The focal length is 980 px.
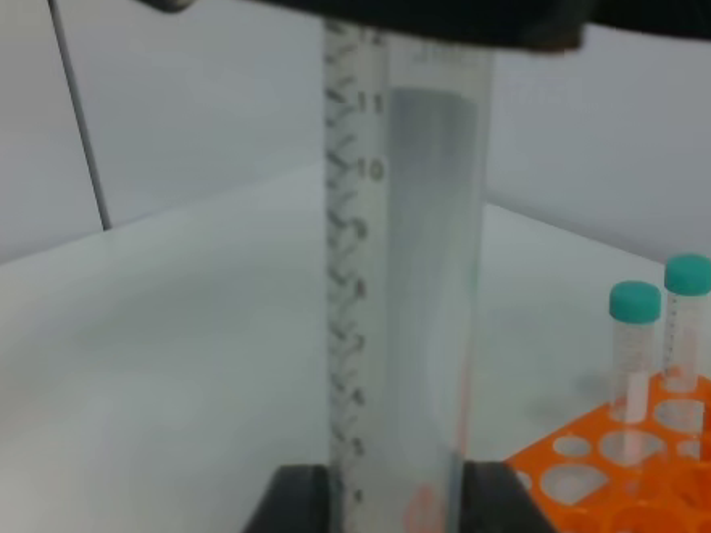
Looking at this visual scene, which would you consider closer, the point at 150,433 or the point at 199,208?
the point at 150,433

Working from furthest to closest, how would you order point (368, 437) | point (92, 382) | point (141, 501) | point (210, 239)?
point (210, 239)
point (92, 382)
point (141, 501)
point (368, 437)

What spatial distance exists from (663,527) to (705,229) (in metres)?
0.30

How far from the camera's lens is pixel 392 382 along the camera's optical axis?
100 mm

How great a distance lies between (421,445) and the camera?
0.10 metres

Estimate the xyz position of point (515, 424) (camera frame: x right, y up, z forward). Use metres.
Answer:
(0.084, -0.084, 0.518)

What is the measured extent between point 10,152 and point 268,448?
32.4cm

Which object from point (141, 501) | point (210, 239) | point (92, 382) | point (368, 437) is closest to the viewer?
point (368, 437)

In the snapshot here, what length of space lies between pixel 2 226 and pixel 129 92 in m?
0.13

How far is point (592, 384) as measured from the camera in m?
0.55

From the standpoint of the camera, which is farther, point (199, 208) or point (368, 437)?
point (199, 208)

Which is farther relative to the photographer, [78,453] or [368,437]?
[78,453]

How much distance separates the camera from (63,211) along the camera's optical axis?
73.8 cm

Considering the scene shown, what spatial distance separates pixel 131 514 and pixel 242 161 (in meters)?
0.41

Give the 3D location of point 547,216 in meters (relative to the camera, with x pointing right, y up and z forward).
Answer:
(0.146, 0.038, 0.747)

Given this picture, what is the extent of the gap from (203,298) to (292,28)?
264mm

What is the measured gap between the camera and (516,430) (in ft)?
1.68

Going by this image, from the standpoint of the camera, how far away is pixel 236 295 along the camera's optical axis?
66.1 cm

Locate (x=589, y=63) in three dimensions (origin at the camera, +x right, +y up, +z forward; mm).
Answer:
(158, 137, 667)

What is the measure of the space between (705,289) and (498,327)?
0.19 metres

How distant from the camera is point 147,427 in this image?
53.0 centimetres

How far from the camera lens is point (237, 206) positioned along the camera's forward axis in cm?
79.8

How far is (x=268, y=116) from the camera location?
0.82 m
